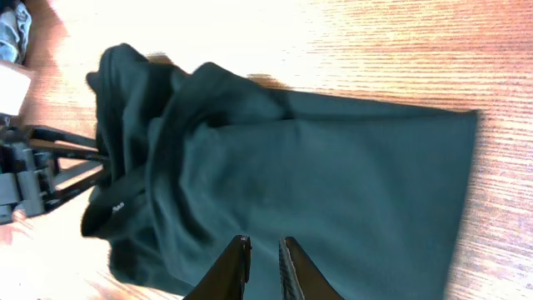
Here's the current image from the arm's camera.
Is the cloth seen at (256,162) within 0.8 inches of the gripper's line of approach? Yes or no?
Answer:
No
find the forward offset of the cloth seen at (256,162) from the fingertips along the approach axis
Answer:
5.1 inches along the approach axis.
